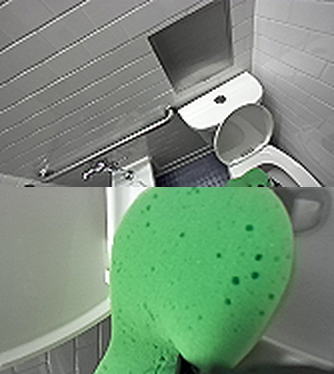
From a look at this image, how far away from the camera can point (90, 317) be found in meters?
0.236

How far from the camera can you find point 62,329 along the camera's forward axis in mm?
229

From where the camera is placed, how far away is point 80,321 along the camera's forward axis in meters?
0.235

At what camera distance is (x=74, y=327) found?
231 millimetres
